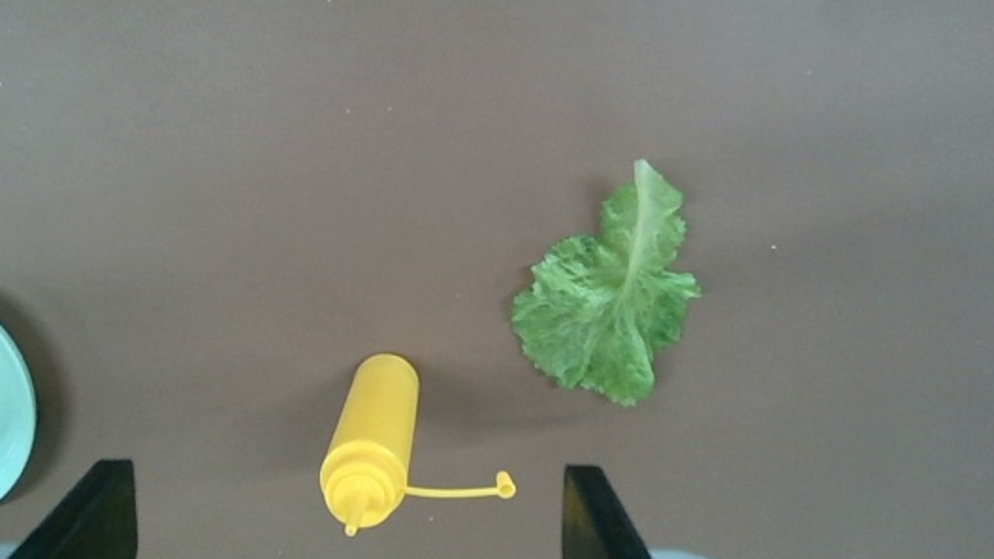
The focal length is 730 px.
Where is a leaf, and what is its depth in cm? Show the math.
Position in the image: (601, 307)
Edge pixels: (548, 373), (685, 236)
Apparent size = √((685 − 548)² + (373 − 236)²) = 194 px
Physical size ≈ 13.3 cm
Depth = focal length × physical size / apparent size = 730 × 13.3 / 194 = 50.0 cm
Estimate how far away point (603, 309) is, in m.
0.494
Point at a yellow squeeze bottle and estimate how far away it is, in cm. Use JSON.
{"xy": [364, 475], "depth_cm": 38.2}
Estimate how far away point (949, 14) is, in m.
0.462
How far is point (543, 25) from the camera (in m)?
0.478
